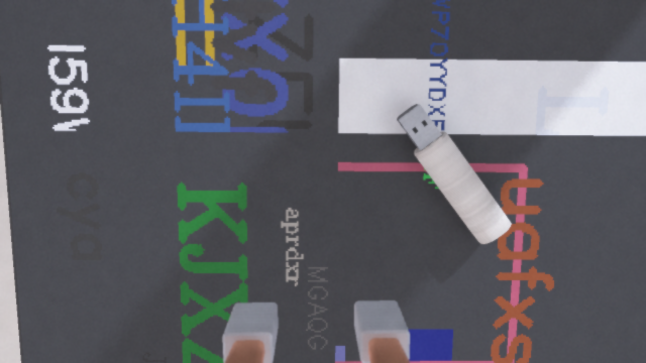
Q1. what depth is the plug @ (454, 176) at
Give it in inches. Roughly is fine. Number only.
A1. 7

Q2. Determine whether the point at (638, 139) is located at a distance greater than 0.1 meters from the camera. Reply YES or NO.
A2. YES.

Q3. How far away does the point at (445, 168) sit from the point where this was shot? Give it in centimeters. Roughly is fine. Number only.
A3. 17

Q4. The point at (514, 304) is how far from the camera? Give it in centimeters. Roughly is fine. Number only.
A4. 19

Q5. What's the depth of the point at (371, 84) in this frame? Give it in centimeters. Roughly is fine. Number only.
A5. 17

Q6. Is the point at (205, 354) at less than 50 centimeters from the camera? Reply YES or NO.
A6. YES.

